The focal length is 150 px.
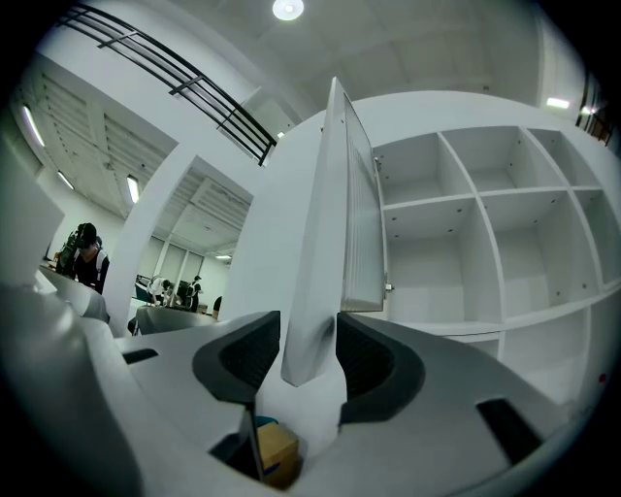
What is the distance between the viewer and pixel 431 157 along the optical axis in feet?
1.477

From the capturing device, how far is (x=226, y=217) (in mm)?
2575

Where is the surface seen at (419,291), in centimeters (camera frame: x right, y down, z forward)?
(38.7, 16.3, 43.0)

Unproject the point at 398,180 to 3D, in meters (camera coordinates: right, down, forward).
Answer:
(0.431, -0.314, 0.611)

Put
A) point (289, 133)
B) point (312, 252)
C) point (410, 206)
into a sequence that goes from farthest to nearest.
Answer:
1. point (289, 133)
2. point (410, 206)
3. point (312, 252)

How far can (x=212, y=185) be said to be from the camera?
167.9 centimetres

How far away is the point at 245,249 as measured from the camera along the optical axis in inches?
48.97

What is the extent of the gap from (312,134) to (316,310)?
1873 millimetres

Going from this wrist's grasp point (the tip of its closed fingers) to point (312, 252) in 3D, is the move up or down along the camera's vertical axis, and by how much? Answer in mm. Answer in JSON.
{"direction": "up", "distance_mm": 48}

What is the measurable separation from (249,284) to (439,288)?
1.088 metres

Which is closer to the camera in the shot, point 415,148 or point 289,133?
point 415,148

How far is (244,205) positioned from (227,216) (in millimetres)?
628

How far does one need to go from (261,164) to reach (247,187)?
24.27 inches

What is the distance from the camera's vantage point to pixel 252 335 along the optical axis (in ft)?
0.215

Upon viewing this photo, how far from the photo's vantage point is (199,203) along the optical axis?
211.4 centimetres

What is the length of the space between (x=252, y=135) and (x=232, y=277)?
6.900 feet

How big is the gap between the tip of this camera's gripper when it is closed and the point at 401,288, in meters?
0.510

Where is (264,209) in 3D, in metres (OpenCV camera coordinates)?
(-0.420, -0.339, 1.332)

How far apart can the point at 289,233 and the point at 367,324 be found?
3.023 ft

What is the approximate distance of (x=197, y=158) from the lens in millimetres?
1128

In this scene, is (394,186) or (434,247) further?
(394,186)

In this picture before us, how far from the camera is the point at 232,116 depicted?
1.607 meters

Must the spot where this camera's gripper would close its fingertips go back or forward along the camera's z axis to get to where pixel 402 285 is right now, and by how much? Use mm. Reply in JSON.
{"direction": "forward", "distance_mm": 367}

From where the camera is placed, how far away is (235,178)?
1.449m

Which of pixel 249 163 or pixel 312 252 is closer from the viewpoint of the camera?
pixel 312 252

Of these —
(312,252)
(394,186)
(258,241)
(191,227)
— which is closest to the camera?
(312,252)

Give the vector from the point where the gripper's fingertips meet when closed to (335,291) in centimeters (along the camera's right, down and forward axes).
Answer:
(2.8, -1.6, 0.5)
